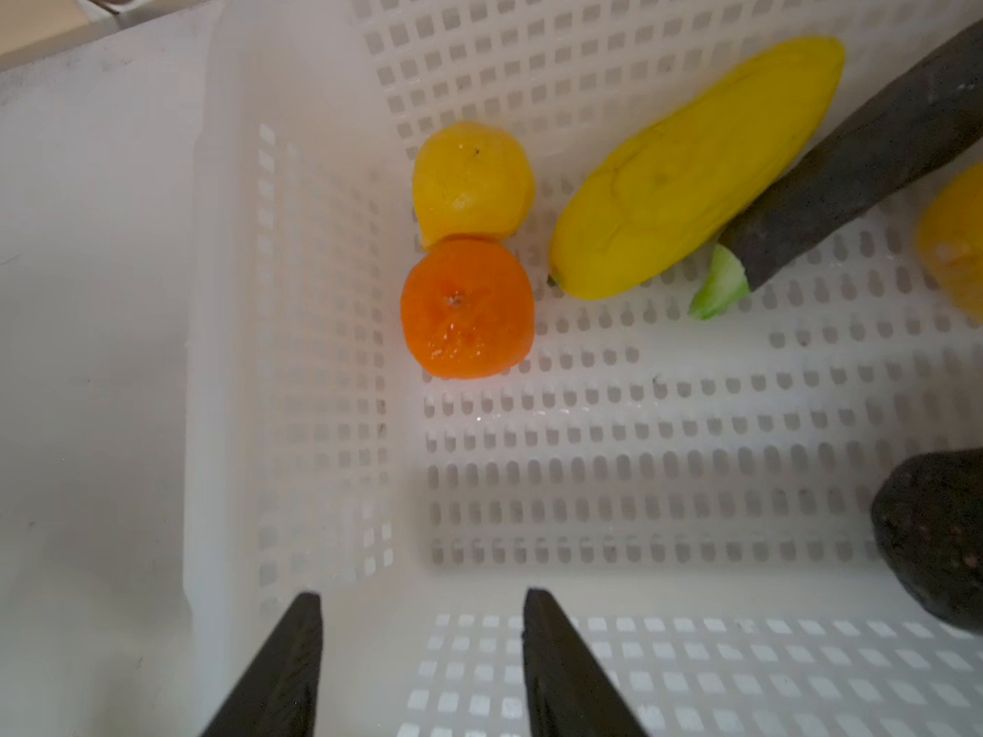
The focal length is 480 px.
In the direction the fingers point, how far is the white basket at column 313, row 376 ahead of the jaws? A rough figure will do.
99mm
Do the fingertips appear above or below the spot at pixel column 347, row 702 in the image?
above
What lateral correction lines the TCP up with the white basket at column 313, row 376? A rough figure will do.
40mm left
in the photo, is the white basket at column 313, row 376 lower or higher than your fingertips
higher
